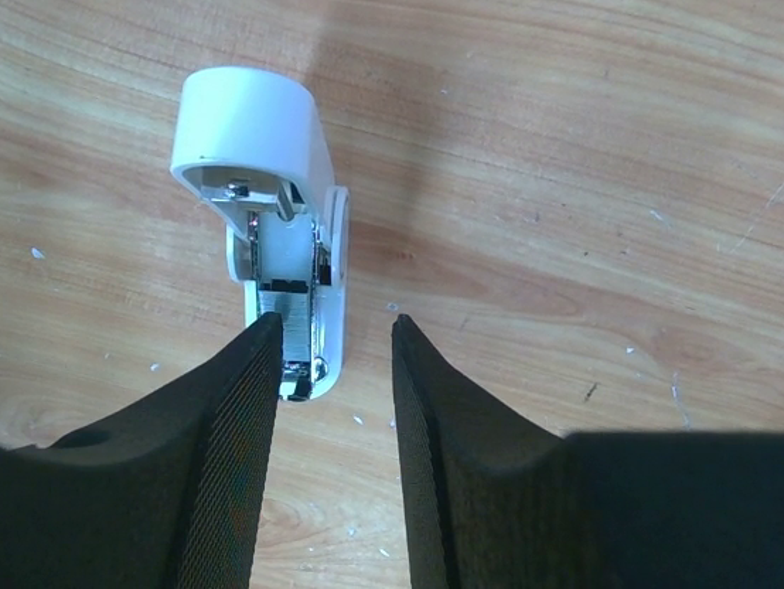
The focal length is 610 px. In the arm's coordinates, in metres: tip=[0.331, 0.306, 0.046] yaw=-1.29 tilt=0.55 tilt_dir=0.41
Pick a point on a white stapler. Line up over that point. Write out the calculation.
White stapler: at (251, 146)
Spot straight below the gripper: (339, 310)
Error right in the image: about -0.005 m
Error up in the image: about 0.051 m
Image right, in the arm's axes = (cos(yaw), sin(yaw)) = (cos(-1.29), sin(-1.29)) = (0.277, -0.961)
Image up, in the arm's axes = (-sin(yaw), cos(yaw)) = (0.961, 0.277)
Move = error right * image right + error up * image up = -0.005 * (0.277, -0.961) + 0.051 * (0.961, 0.277) = (0.048, 0.019) m
New position = tip + move = (0.331, 0.306) + (0.048, 0.019) = (0.379, 0.325) m
Length of the move = sqrt(0.048^2 + 0.019^2) = 0.052 m
Lined up before the move (within 0.02 m)? 0.052 >= 0.02, so no
